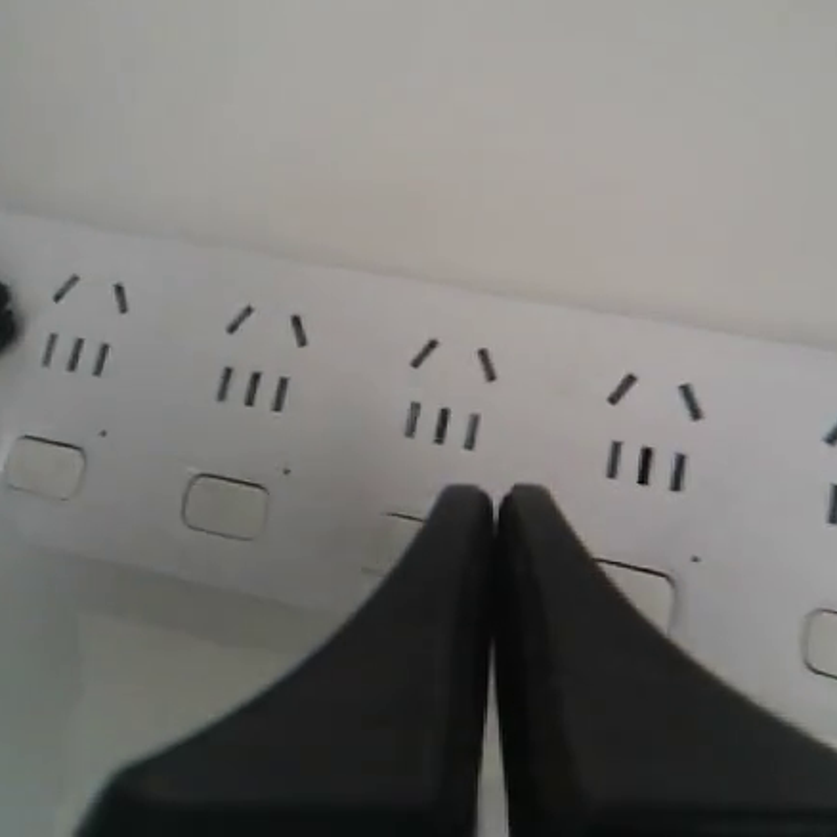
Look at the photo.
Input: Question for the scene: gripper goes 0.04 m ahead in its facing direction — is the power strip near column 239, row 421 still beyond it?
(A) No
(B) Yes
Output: (B)
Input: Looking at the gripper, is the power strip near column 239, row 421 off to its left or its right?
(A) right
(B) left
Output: (B)
